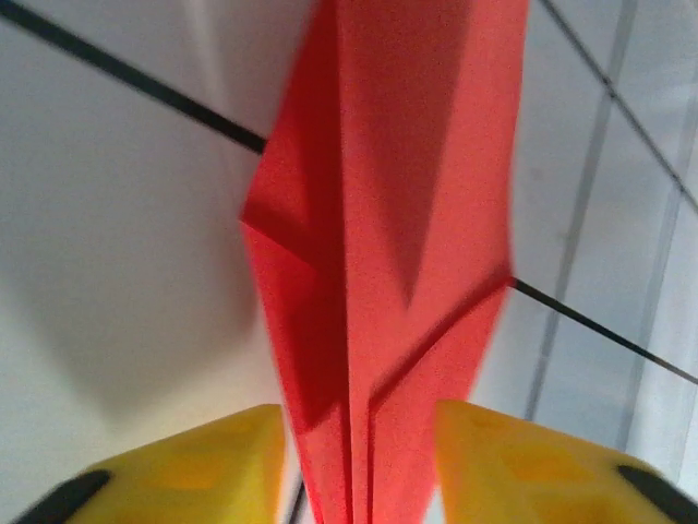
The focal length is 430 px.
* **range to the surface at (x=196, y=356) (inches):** 4
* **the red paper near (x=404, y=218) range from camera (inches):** 5
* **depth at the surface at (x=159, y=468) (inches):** 3
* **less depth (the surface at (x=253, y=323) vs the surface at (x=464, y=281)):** surface at (x=253, y=323)
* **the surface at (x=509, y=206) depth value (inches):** 6
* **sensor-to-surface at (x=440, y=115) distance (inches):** 5
